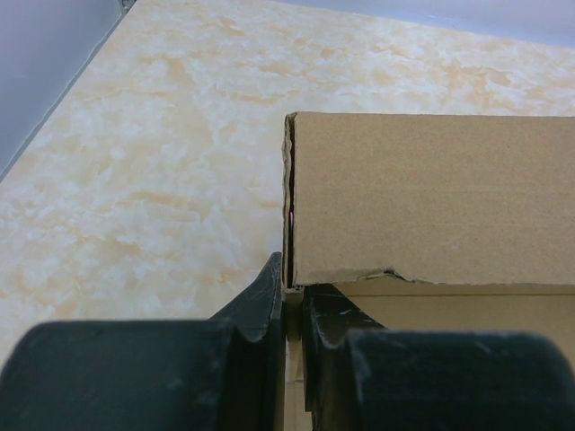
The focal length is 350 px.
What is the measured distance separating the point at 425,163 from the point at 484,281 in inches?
1.53

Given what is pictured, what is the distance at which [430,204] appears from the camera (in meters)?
0.102

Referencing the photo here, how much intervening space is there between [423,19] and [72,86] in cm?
43.4

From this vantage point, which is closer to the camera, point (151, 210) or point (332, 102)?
point (151, 210)

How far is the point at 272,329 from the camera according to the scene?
7.1 centimetres

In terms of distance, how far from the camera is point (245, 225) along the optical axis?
30.1cm

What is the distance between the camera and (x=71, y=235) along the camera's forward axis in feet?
0.957

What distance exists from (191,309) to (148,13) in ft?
1.279

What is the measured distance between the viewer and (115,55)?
40.3cm

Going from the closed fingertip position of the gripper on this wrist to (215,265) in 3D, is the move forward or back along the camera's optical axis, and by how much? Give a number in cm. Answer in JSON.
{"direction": "forward", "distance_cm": 13.4}

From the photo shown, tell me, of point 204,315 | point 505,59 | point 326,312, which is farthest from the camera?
point 505,59

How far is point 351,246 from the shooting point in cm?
9.6

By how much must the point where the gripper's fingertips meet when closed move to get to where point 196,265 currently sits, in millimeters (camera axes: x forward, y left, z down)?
(133, 78, 20)

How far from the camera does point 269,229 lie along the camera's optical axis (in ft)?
0.985

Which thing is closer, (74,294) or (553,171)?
(553,171)

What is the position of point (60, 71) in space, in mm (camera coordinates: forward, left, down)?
(398, 266, -166)

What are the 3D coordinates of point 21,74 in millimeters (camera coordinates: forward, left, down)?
(370, 289, -152)

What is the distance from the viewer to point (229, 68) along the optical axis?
39.6 centimetres

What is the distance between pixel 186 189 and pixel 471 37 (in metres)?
0.400

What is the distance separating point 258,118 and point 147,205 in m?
0.139

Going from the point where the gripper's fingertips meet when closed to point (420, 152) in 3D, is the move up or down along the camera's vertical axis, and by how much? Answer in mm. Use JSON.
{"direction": "up", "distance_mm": 39}

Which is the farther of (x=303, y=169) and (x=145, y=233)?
(x=145, y=233)

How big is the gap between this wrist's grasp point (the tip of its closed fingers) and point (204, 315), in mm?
144

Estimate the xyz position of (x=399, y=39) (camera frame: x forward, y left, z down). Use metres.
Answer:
(0.433, -0.133, -0.220)

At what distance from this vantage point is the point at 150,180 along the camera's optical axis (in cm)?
32.0

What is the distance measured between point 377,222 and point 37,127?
1.289ft

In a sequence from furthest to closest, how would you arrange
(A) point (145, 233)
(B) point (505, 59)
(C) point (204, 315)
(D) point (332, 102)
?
(B) point (505, 59)
(D) point (332, 102)
(A) point (145, 233)
(C) point (204, 315)
